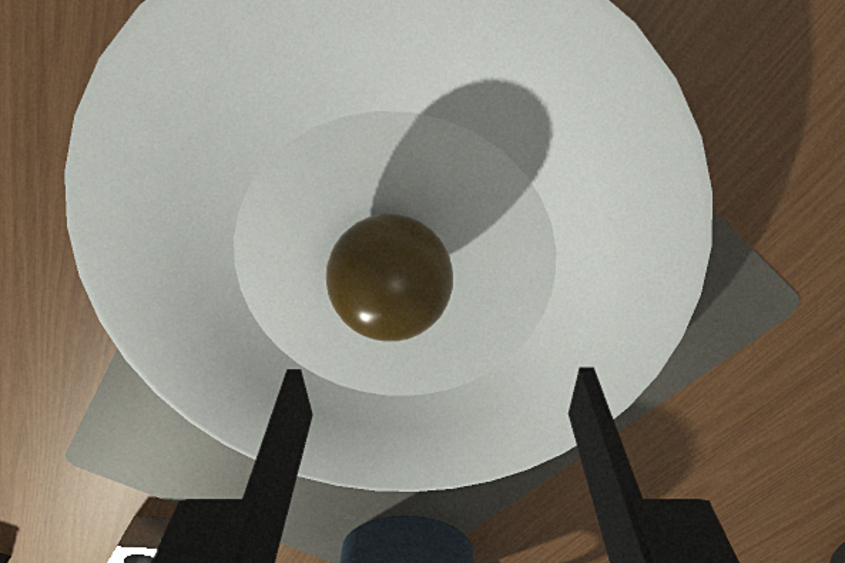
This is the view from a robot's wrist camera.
Operator: For the next grasp on the nut at <138, 542>, shift left or shift right?
A. right
B. left
Robot: B
Operator: Could you tell me how far to the left or right the ball at <389, 277> is from the fingers?
Robot: Left: 1.5 cm
Operator: find the forward offset of the plate at <422, 128> from the fingertips along the gripper's pointing direction
A. 8.5 cm
B. 1.8 cm
C. 5.0 cm
D. 3.0 cm
Robot: A
Operator: Measure the sideways offset of the plate at <422, 128> from the jaws.
Robot: Left: 0.6 cm
Operator: Tell the distance of the fingers tips to the spot at pixel <745, 509>.
A. 54.4 cm
B. 27.6 cm
Robot: B
Operator: distance from camera to the ball at <389, 277>?
A. 31.4 cm
B. 14.6 cm
Robot: B
